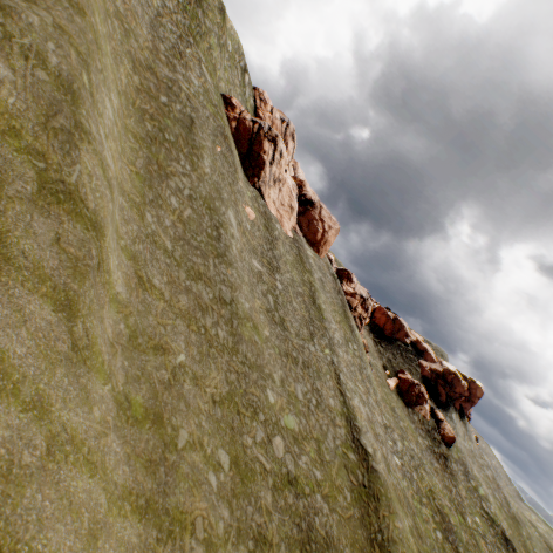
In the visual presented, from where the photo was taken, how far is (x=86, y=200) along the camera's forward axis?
46.4 feet

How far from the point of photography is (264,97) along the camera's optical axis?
65620mm

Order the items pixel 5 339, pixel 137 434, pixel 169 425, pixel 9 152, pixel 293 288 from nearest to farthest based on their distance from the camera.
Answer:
1. pixel 5 339
2. pixel 9 152
3. pixel 137 434
4. pixel 169 425
5. pixel 293 288

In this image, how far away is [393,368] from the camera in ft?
208

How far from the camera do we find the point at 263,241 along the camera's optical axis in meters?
38.4

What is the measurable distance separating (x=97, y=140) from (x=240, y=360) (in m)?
15.3

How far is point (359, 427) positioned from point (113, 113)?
31535 millimetres

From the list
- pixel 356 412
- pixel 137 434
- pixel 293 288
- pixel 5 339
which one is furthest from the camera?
pixel 293 288

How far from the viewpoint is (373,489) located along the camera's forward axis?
30.9 m

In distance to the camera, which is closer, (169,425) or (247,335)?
(169,425)

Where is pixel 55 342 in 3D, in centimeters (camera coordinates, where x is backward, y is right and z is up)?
(-1140, -664, -198)

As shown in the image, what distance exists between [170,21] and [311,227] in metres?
29.0

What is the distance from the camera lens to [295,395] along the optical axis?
29.7m

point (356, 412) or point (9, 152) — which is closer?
point (9, 152)

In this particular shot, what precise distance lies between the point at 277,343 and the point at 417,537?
2325 cm

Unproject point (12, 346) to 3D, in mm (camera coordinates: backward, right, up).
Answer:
(-9707, -6755, -1775)

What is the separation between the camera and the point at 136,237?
19649 millimetres

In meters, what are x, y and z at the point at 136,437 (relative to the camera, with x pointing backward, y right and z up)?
(-15.10, -5.57, -6.41)

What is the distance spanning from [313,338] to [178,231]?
1860cm

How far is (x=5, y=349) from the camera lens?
9.44 m

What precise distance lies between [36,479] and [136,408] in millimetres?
6303

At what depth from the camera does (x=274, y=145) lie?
46575mm

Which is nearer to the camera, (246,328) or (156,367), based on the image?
(156,367)
